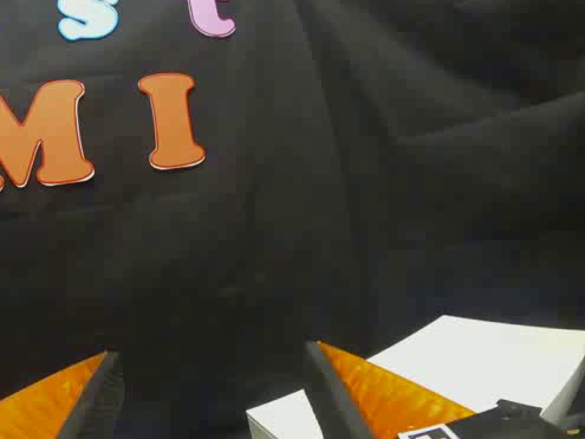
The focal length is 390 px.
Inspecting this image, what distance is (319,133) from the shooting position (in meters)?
1.44

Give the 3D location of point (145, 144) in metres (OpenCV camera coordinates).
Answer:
(-0.443, -0.263, 1.105)

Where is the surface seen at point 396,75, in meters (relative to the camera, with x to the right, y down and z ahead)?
(0.389, -0.566, 1.252)

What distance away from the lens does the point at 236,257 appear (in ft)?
4.13

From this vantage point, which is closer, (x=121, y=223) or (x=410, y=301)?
(x=121, y=223)

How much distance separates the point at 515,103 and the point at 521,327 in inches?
27.39

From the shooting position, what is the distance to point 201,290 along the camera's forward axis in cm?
119.4

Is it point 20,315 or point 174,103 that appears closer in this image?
point 20,315

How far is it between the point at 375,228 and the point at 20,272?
3.922ft

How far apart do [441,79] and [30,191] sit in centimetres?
133.6

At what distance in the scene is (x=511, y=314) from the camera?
3.351 feet

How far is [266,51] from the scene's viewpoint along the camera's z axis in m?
1.38

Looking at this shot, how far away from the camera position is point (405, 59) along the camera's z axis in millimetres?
1218

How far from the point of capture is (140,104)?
1097 millimetres

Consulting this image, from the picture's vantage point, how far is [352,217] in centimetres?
147.0

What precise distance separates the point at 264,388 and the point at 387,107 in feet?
4.08

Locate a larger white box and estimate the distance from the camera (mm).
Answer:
[495, 354], 634 mm
